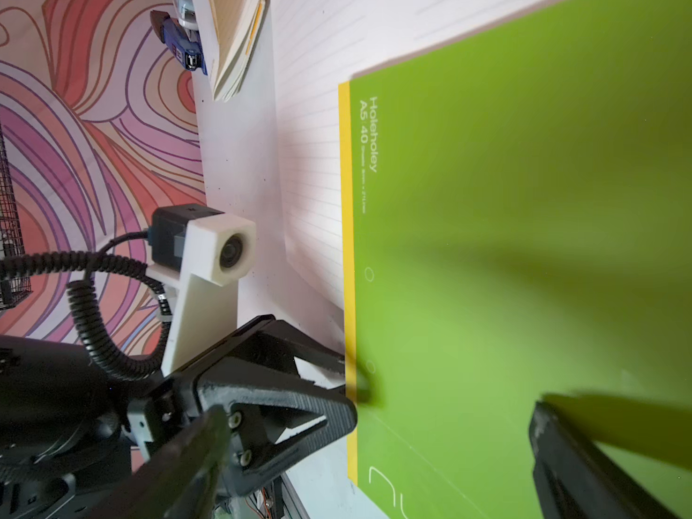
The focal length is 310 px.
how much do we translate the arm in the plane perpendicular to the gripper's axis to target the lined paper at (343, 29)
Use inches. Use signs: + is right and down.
[-0.9, -4.2]

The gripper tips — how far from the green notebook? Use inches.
3.4

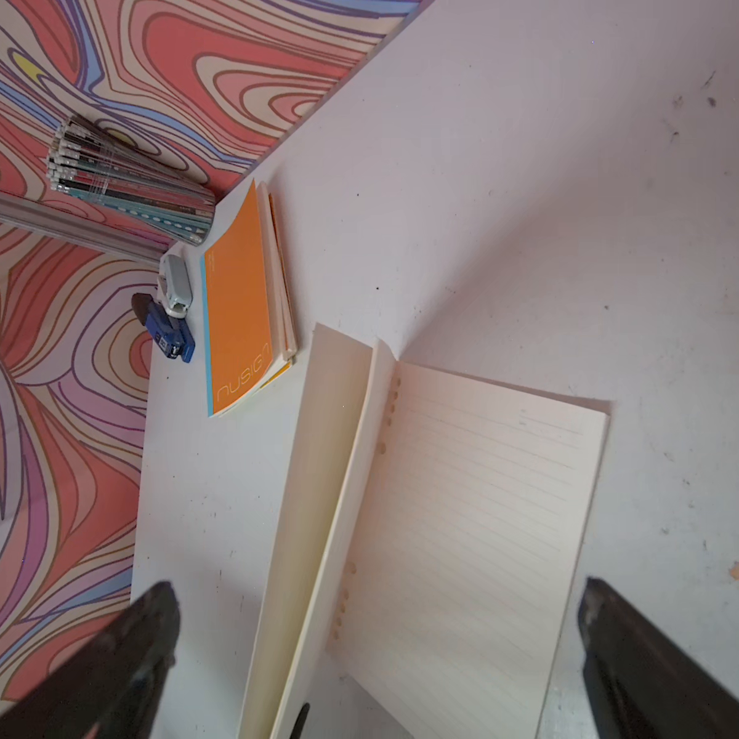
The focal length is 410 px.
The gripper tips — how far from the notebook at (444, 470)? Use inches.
7.2

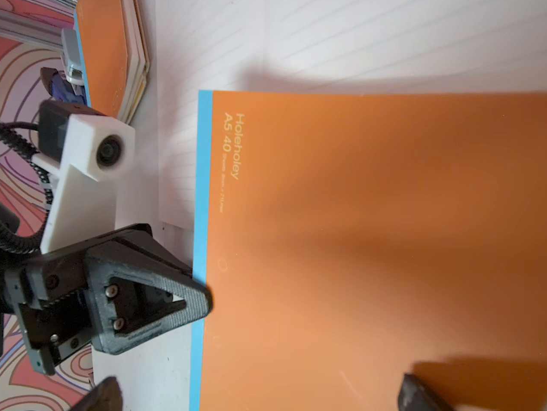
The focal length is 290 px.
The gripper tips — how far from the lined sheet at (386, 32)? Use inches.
4.7

